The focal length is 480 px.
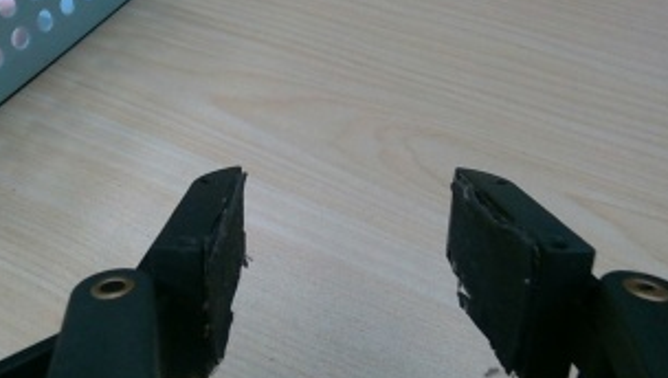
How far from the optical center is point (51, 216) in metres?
0.17

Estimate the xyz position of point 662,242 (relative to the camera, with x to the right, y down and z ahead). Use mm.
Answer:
(127, 21, 192)

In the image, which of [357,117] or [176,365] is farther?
[357,117]

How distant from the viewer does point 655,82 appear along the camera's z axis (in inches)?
10.28

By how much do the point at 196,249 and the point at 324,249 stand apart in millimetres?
105

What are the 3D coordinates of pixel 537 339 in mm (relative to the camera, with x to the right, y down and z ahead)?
(31, 23, 75)

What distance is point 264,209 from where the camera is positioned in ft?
0.59

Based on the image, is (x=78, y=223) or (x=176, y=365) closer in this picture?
(x=176, y=365)

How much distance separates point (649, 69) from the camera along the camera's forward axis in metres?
0.27

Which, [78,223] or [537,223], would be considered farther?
[78,223]

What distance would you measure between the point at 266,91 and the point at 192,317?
164 millimetres

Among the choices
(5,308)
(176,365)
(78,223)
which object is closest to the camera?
(176,365)

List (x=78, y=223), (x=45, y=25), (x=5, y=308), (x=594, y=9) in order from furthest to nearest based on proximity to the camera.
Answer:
(x=594, y=9)
(x=45, y=25)
(x=78, y=223)
(x=5, y=308)

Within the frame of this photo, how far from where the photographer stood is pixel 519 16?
29.0 centimetres

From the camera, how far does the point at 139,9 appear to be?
251 mm

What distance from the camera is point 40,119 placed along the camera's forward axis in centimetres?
19.4

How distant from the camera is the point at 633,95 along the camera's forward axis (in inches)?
9.90

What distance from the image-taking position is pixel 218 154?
194 millimetres

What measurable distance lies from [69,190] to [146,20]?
0.379ft

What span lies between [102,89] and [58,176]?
53 millimetres

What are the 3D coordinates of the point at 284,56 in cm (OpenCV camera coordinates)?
(-2.5, -6.8, 23.9)

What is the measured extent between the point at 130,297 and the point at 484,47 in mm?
247

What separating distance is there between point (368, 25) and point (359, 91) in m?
0.06
